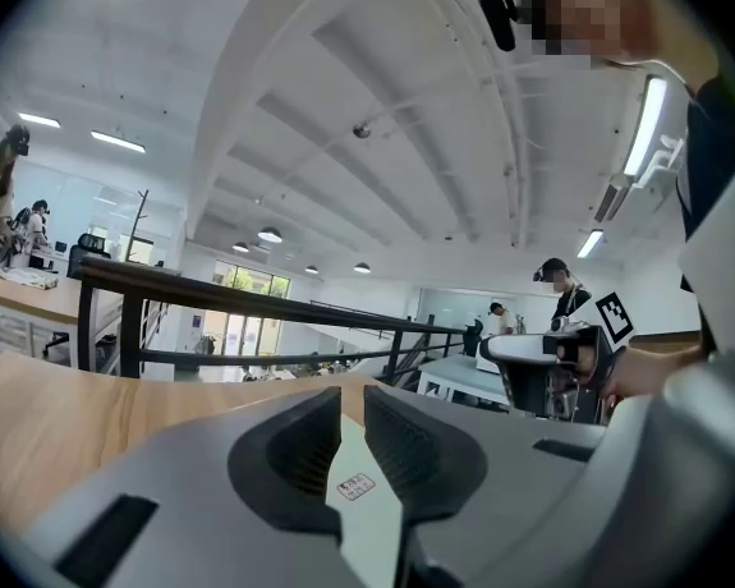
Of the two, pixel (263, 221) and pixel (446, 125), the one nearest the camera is pixel (446, 125).
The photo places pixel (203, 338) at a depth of 19.3 feet.
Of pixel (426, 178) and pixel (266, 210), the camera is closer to pixel (426, 178).
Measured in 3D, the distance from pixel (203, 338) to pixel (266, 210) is 17.4 feet.
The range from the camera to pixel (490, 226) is 14.9 feet.
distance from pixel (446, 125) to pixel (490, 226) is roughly 10.7 feet
